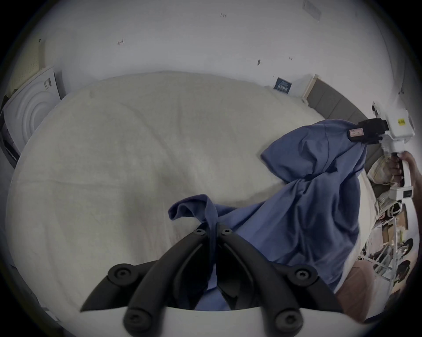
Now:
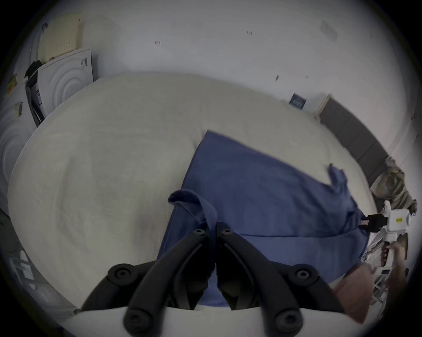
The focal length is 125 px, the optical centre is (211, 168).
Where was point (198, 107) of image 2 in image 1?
[168, 121]
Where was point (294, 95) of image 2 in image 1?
[278, 79]
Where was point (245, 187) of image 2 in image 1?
hidden
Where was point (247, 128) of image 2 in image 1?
[235, 140]
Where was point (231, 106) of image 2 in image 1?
[210, 109]
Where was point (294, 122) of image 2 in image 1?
[285, 113]
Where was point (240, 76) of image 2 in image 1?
[217, 65]
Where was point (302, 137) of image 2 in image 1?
hidden
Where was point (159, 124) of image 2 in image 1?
[120, 162]
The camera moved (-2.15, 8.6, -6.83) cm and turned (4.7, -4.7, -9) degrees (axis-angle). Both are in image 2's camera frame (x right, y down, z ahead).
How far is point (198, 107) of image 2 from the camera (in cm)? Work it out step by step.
Same point in image 1: (168, 121)
Lens distortion: too large to triangulate
Depth ≈ 35.1 cm
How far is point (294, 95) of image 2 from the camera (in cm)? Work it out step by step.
Same point in image 1: (278, 79)
Lens distortion: too large to triangulate
Depth ≈ 84.9 cm
